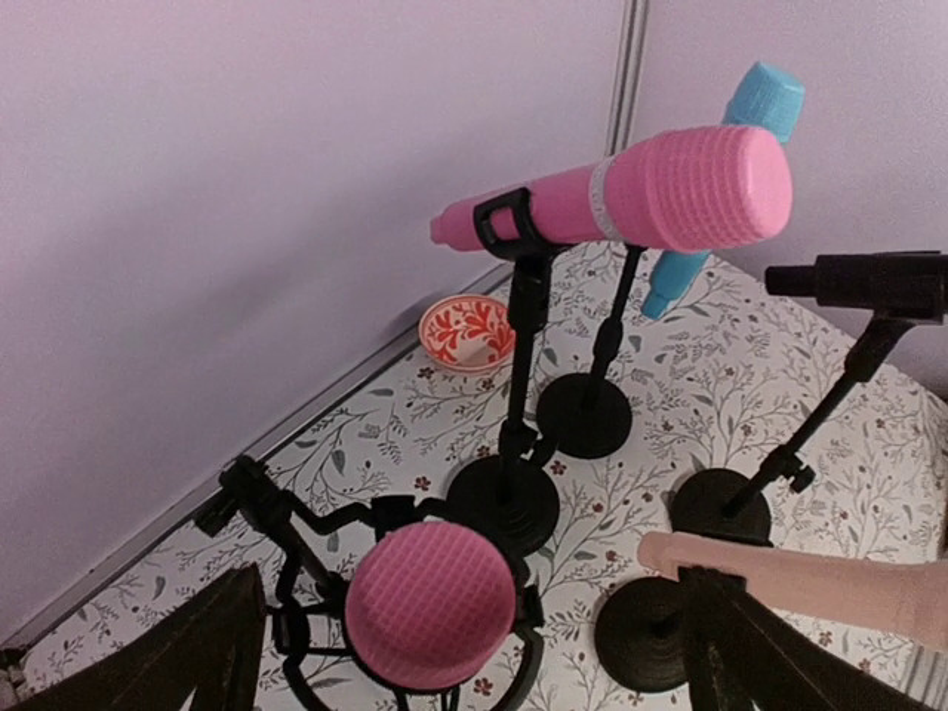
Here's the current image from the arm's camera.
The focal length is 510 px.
> Suppose another picture is butted against this photo's left edge. Is the black microphone at (904, 285) nearer that shared border than the opposite edge?
no
> If a cloth is pulled across the picture starting from the right edge, which gets covered first: the pale pink microphone at (686, 191) or the black microphone at (904, 285)?
the black microphone
